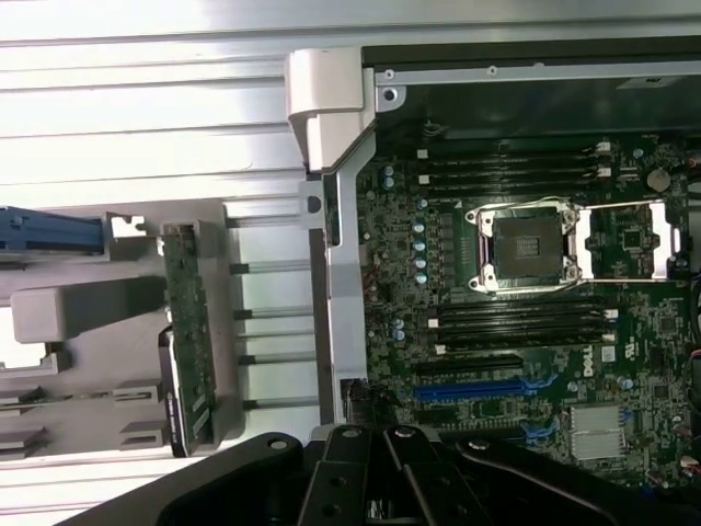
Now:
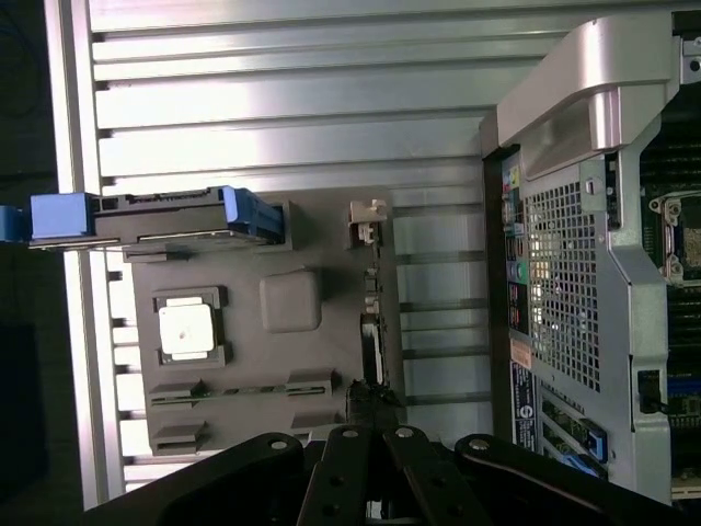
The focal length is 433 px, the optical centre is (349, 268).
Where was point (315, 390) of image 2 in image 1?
[142, 395]
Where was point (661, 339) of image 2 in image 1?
[360, 349]
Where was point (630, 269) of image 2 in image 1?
[337, 283]
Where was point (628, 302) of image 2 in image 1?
[329, 316]
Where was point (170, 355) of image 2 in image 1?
[3, 363]
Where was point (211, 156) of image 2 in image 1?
[51, 168]
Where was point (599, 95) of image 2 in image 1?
[310, 121]
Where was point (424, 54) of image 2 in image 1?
[257, 70]
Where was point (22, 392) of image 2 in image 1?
out of view
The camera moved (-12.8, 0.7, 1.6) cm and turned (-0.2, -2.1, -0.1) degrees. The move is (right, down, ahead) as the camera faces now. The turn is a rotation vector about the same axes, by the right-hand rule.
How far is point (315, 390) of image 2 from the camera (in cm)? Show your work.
In image 1: (142, 395)
Lens distortion: small
Corrected for the turn = (142, 395) rotated by (0.2, 2.1, 0.1) degrees = (161, 391)
Parallax in x = 161 − 315 = -154 px
Pixels from centre = 161 − 349 = -188 px
Depth = (focal length × move right − pixels from centre × move ahead) / parallax = (433 × (-12.8) − (-188) × 1.6) / (-154) = (-5542.4 − (-300.8)) / (-154) = -5241.6 / (-154) = 34.0 cm
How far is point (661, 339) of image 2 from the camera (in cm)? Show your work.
In image 1: (360, 349)
Lens distortion: small
Corrected for the turn = (360, 349) rotated by (0.2, 2.1, 0.1) degrees = (376, 348)
Parallax in x = 376 − 661 = -285 px
Pixels from centre = 376 − 349 = 27 px
Depth = (focal length × move right − pixels from centre × move ahead) / parallax = (433 × (-12.8) − 27 × 1.6) / (-285) = (-5542.4 − 43.2) / (-285) = -5585.6 / (-285) = 19.6 cm
